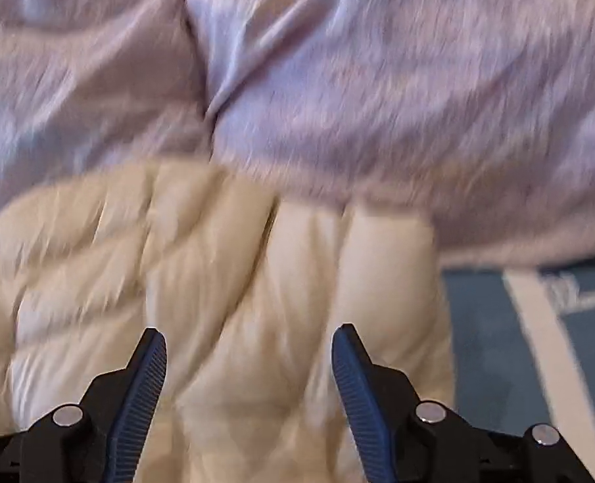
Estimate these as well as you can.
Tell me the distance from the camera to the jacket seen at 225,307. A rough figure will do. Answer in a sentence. Relative to the camera, the jacket seen at 225,307 sits at a depth of 6 in.
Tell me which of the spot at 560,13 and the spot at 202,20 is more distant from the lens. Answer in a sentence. Checking the spot at 560,13 against the spot at 202,20, the farther from the camera turns out to be the spot at 202,20.
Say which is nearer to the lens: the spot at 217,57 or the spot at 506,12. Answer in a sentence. In the comparison between the spot at 217,57 and the spot at 506,12, the closer to the camera is the spot at 506,12.
